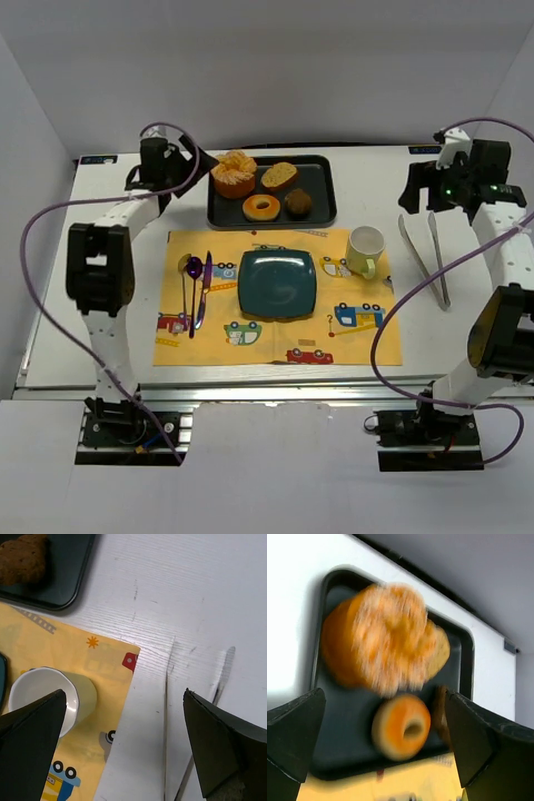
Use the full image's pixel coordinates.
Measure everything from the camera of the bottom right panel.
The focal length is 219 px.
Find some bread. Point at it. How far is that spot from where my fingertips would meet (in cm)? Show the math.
Where the fingertips would meet: pixel (383, 694), depth ≈ 14.9 cm
Bread: pixel (390, 726), depth ≈ 27.0 cm
Forward = object depth - fingertip depth = 27.0 - 14.9 = 12.1 cm
Right of the fingertips ≈ 0.4 cm
Down from the fingertips ≈ 5.3 cm
Straight-line distance = √(forward² + right² + down²) = √(12.1² + 0.4² + 5.3²) = 13.2 cm
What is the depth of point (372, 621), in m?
0.192
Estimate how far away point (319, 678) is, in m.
0.240
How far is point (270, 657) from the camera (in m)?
0.205
